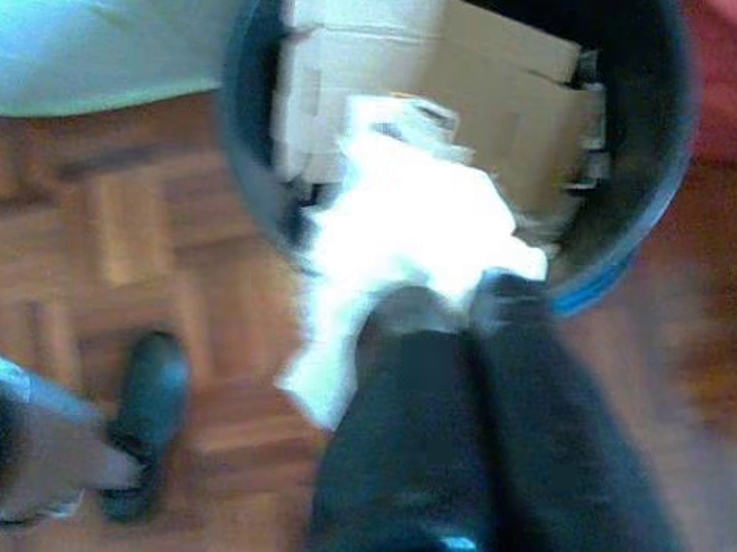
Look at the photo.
distance from camera to the spot at pixel 711,7: 404 millimetres.
farthest of the spot at pixel 464,258 and the spot at pixel 250,52: The spot at pixel 250,52.
farther of the black waste bin at 651,30 and the crumpled white tissue at 397,226: The black waste bin.
camera-to-spot at pixel 600,264 distance: 350 millimetres.
